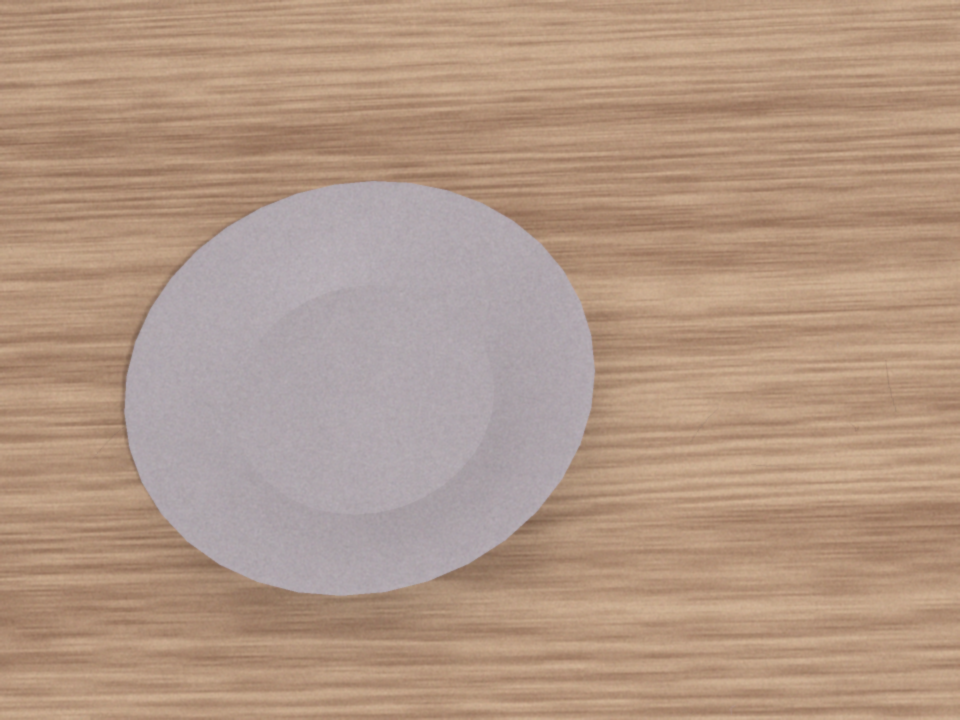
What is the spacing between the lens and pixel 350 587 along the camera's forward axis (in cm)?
56.4

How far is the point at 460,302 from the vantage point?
63.3cm

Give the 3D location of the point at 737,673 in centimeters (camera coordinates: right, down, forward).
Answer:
(8.5, 10.4, 55.9)

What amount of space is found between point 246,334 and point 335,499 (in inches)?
3.06

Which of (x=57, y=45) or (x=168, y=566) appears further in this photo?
(x=57, y=45)

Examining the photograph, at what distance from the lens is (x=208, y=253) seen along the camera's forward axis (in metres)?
0.64

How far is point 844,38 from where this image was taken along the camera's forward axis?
2.256 ft

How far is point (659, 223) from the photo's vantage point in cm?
65.0

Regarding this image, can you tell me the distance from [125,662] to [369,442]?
11.4 centimetres

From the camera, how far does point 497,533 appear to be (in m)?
0.57

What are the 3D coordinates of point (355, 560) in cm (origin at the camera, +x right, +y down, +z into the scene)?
(-4.2, 6.8, 57.5)

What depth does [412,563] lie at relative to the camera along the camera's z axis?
1.868 feet

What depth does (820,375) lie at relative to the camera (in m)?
0.61

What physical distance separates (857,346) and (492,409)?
13.6 cm

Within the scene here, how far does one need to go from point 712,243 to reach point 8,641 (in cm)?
29.6

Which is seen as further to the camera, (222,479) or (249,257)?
(249,257)

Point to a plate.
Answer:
(359,388)
